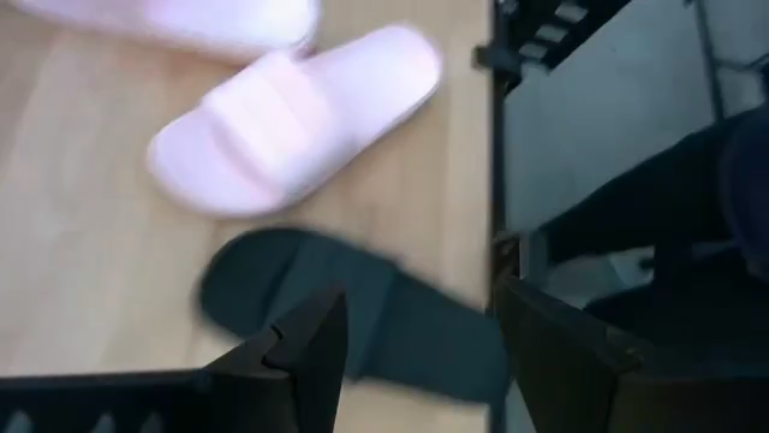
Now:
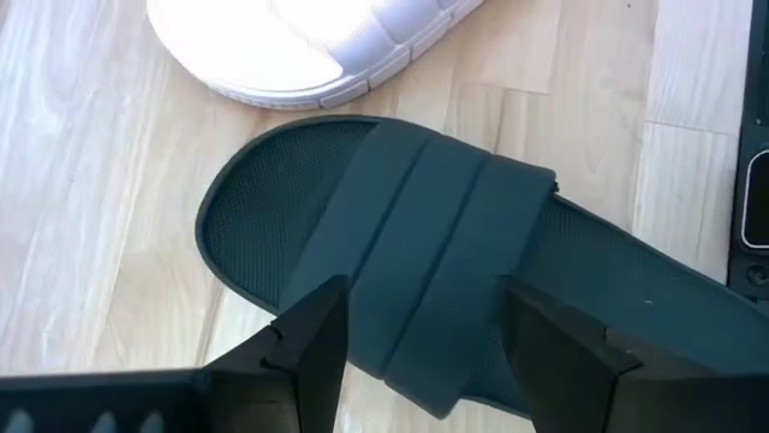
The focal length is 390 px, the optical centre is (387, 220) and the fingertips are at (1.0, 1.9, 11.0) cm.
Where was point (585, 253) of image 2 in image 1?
[415, 303]
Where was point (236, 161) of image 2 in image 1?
[225, 252]
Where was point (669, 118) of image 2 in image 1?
[456, 226]
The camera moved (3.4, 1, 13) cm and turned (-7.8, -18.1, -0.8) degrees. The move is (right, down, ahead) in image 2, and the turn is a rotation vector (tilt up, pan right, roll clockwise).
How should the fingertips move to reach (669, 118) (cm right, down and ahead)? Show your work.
Same point in image 1: (456, 226)
Lens distortion: small
With the camera's turn undone = (456, 226) rotated by (7.8, 18.1, 0.8) degrees = (597, 172)
Parallax in x = 597 - 669 = -72 px
Pixels from centre = 597 - 387 = 210 px
Depth = (focal length * move right - pixels from centre * move ahead) / parallax = (390 * 3.4 - 210 * 13) / (-72) = (1326 - 2730) / (-72) = -1404 / (-72) = 19.5 cm
Right of the camera ≈ 14.3 cm
Down from the camera ≈ -5.1 cm
Offset = (right, down, depth) - fingertips = (14.3, -5.1, 19.5) - (1.0, 1.9, 11.0) = (13.3, -7.0, 8.5) cm
Between the fingers? no
